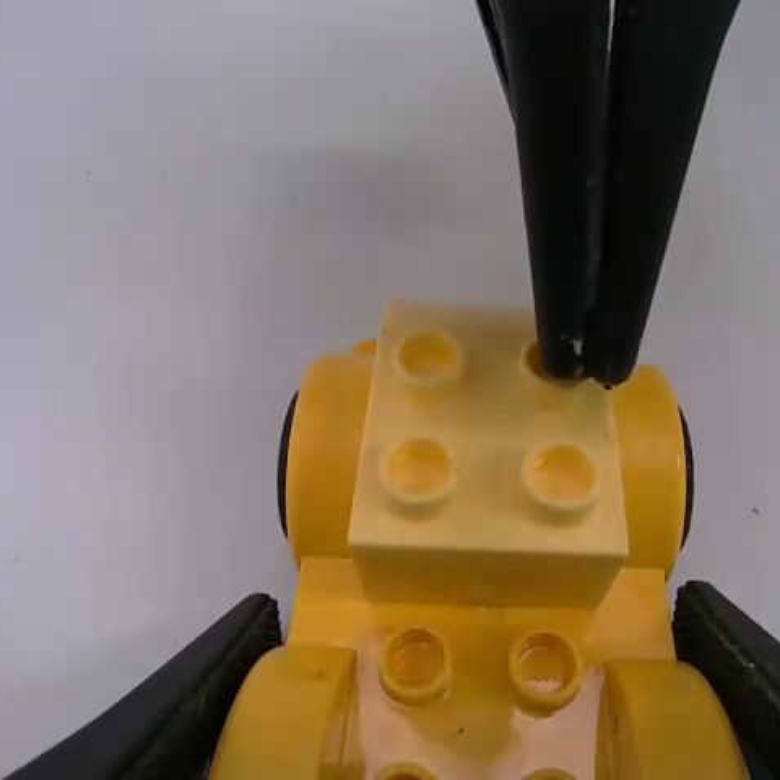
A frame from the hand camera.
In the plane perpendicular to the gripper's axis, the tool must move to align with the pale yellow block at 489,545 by 0 inches right and 1 inch up.
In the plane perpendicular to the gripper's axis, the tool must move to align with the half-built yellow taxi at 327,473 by 1 inch left and 1 inch up.
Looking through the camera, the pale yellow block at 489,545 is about 3 inches away.
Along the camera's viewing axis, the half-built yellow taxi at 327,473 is 3 inches out.
